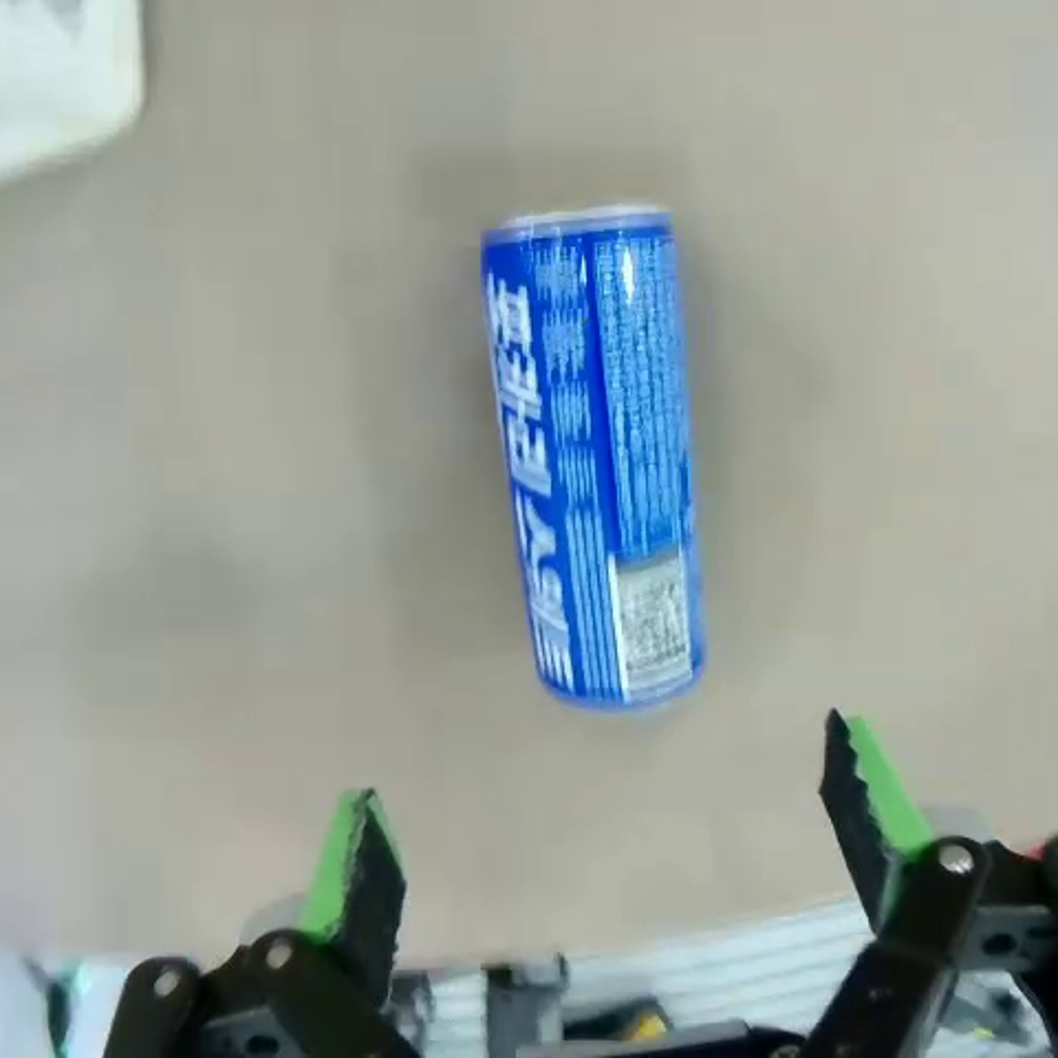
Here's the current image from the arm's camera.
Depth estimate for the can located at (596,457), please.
About 7.8in.
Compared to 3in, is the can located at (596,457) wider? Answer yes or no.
No.
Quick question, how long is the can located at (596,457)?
About 5.2in.
